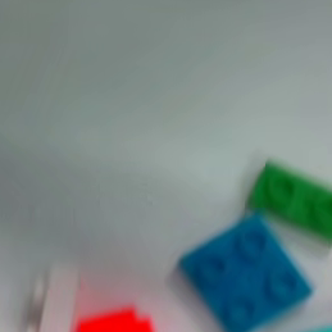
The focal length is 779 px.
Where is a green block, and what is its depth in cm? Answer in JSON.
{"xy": [299, 199], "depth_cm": 25.7}
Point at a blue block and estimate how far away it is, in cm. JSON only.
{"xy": [246, 276], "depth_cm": 24.7}
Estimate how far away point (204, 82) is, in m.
0.285
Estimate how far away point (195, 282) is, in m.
0.248
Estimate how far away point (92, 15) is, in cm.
29.8
